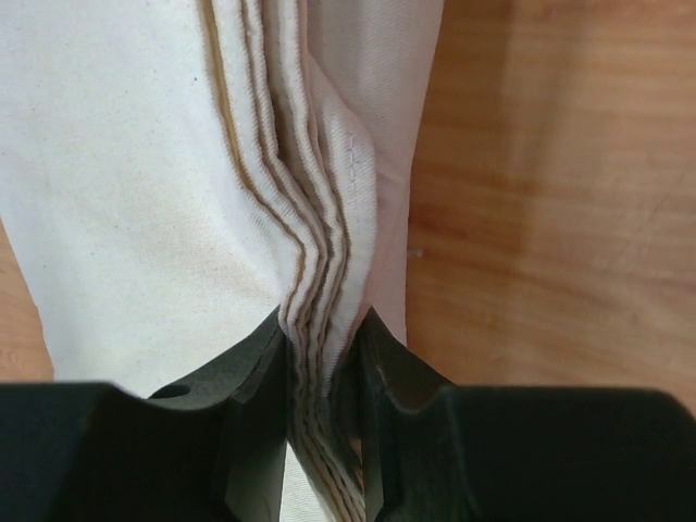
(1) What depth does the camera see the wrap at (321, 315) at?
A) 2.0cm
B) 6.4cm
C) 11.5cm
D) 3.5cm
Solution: C)
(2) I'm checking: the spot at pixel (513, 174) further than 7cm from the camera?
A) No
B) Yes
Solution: B)
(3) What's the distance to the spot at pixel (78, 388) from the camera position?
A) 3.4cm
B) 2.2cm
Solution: A)
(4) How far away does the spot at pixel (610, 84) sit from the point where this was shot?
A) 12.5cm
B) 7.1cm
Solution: A)
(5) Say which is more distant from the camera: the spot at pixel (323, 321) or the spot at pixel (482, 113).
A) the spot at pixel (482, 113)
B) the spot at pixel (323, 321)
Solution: A)
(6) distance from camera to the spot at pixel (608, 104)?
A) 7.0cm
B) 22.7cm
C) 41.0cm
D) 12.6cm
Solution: D)
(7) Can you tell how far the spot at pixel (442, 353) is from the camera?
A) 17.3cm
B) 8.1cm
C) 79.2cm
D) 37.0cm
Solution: A)
